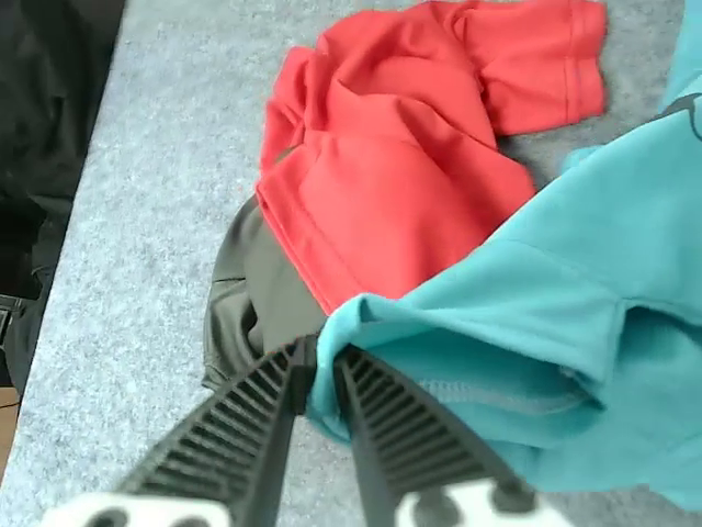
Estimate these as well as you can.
For this image, determine the depth of the point at (462, 235). Use cm.
About 21.7 centimetres from the camera.
Tell me the distance between the camera and the point at (171, 217). Use cm.
Its depth is about 37.9 centimetres.
Which is closer to the camera if you compare the point at (461, 221) and the point at (218, 172)?
It looks like the point at (461, 221) is nearer.
The point at (77, 352) — depth, in cm?
Around 39.0 centimetres.
what depth is the point at (346, 246) at
Use cm.
Roughly 21.3 centimetres from the viewpoint.
How far is the point at (100, 432) from where the picture was taken, in cm?
Somewhere near 36.6 centimetres.
How far from the point at (218, 172) is the point at (171, 217), in cm?
The distance is about 5.1 centimetres.
